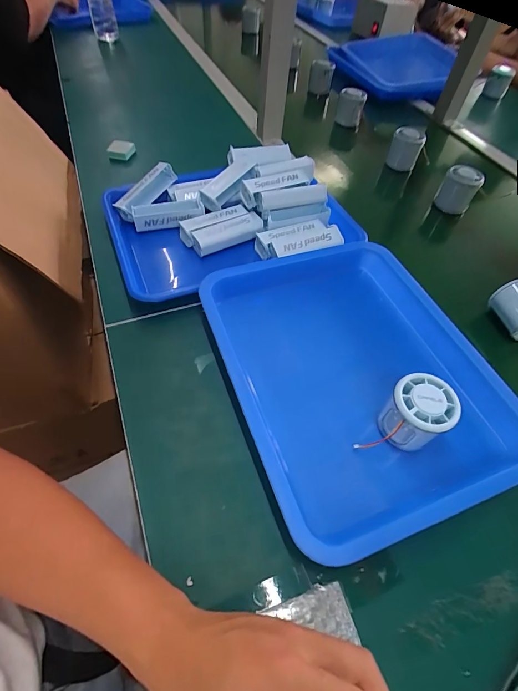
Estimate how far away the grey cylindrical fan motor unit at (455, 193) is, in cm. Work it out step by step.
Edge pixels: (470, 166), (446, 214)
Real span ≈ 9.0 cm
Span in pixels = √((470 − 446)² + (214 − 166)²) = 54 px
Focal length ≈ 360 px
Distance from the camera = focal length × real span ÷ span in pixels = 360 × 9.0 ÷ 54 = 60.0 cm
